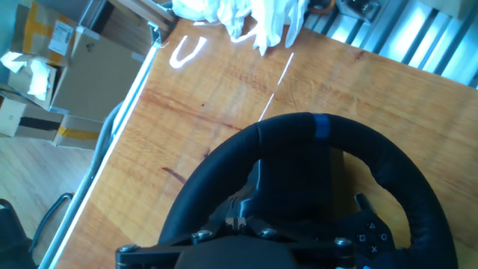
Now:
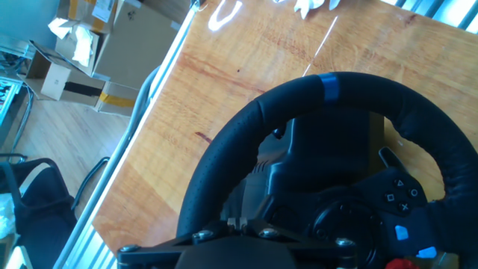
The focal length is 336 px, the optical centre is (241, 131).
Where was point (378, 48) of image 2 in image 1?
[332, 83]
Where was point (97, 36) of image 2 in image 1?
[54, 70]
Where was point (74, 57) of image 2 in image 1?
[29, 91]
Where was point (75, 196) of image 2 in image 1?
[32, 237]
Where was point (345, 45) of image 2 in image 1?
[302, 80]
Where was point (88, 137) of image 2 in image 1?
[46, 173]
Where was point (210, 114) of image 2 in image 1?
[176, 149]
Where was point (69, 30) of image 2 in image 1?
[24, 63]
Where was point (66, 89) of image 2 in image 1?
[21, 124]
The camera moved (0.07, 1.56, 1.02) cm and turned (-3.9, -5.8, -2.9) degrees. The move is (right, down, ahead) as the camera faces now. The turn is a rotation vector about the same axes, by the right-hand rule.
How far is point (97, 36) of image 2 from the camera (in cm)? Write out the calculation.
Same point in image 1: (54, 70)
Lens distortion: small
Without the rotation = (54, 70) rotated by (3.9, 5.8, 2.9) degrees = (98, 41)
Disparity in y = 41 - 36 = 5 px, too small to triangulate
Depth by eye ≈ 147.9 cm
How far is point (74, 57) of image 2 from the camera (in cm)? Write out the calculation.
Same point in image 1: (29, 91)
Lens distortion: small
Without the rotation = (29, 91) rotated by (3.9, 5.8, 2.9) degrees = (75, 61)
Disparity in y = 61 - 57 = 4 px, too small to triangulate
Depth by eye ≈ 156.0 cm
